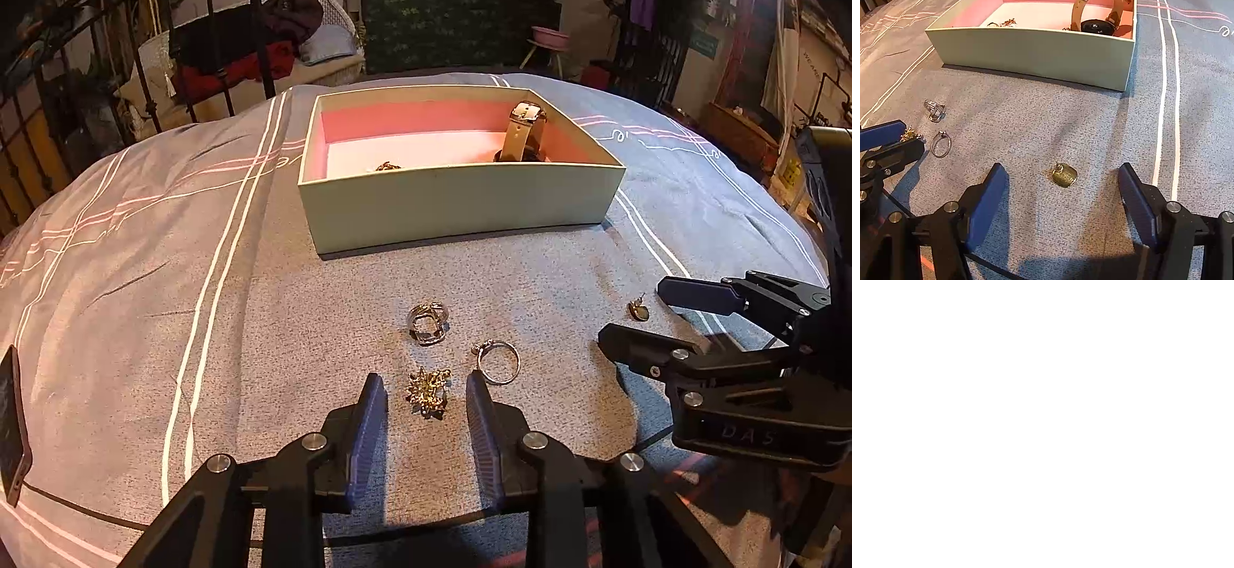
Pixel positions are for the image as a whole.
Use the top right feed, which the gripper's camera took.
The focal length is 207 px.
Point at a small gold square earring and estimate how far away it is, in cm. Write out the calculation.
Pixel: (1065, 179)
Opposite edges: (1052, 167), (1074, 182)
Span in pixels = √((1074 − 1052)² + (182 − 167)²) = 27 px
Physical span ≈ 1.6 cm
Depth = focal length × physical span ÷ span in pixels = 207 × 1.6 ÷ 27 = 12.3 cm
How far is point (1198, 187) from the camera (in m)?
0.101
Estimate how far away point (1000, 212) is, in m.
0.107
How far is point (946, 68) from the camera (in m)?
0.199
